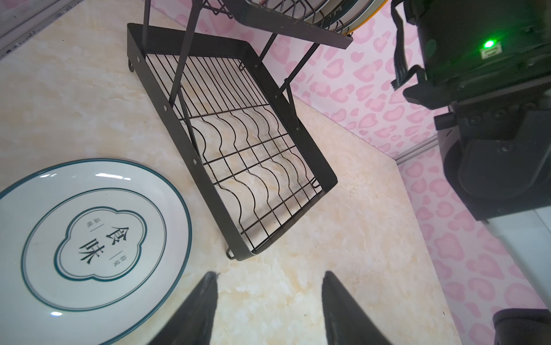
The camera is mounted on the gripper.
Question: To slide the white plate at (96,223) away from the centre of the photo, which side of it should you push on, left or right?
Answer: right

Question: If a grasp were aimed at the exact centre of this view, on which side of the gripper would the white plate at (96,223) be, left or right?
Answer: left

